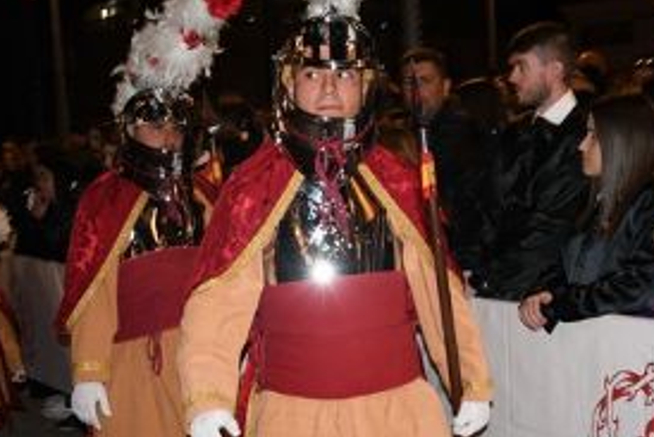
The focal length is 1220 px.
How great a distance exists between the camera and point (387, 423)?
12.0 feet

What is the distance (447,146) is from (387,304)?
2.83 meters

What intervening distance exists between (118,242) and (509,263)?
162 centimetres

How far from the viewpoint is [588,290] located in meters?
4.20

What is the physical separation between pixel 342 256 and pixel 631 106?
1266 millimetres

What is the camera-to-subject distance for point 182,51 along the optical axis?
5.24 m

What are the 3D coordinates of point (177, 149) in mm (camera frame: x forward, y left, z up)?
(5226, 627, 289)

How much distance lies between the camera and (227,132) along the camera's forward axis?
7.61 m

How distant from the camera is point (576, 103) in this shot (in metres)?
5.21

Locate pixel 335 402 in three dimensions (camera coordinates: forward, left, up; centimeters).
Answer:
(367, -3, -55)

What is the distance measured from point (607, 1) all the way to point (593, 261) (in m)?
42.5

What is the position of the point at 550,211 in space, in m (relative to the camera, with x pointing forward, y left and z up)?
(5.01, -0.92, 0.03)

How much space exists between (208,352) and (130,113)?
71.4 inches

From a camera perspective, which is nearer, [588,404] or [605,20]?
[588,404]

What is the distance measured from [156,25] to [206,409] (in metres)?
2.28

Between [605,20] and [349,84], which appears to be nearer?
[349,84]

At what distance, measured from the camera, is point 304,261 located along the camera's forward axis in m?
3.75

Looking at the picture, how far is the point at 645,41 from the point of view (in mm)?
43716

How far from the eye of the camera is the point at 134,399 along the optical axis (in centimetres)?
499

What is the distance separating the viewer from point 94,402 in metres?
4.84
